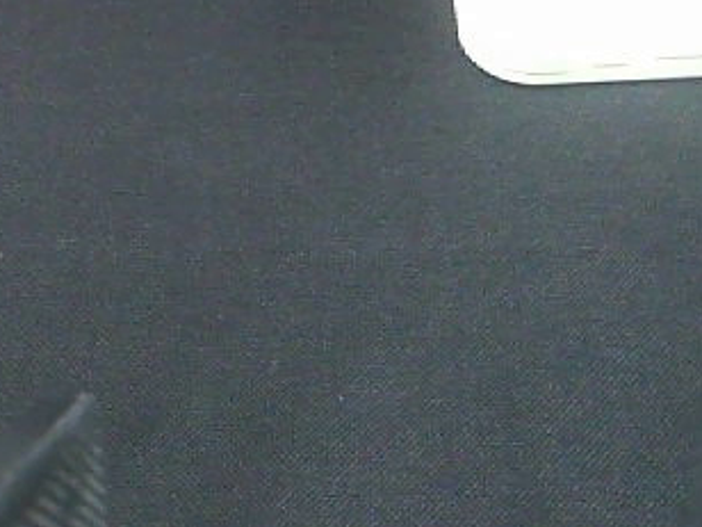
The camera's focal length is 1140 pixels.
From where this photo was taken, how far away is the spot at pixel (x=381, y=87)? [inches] 19.8 in.
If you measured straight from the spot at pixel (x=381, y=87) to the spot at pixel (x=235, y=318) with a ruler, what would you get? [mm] 131 mm.
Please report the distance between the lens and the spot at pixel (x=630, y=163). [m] 0.472 m.
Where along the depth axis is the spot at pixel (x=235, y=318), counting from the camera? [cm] 43.8 cm.
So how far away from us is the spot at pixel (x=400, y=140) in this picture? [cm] 48.5 cm.
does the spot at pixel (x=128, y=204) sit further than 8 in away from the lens Yep.
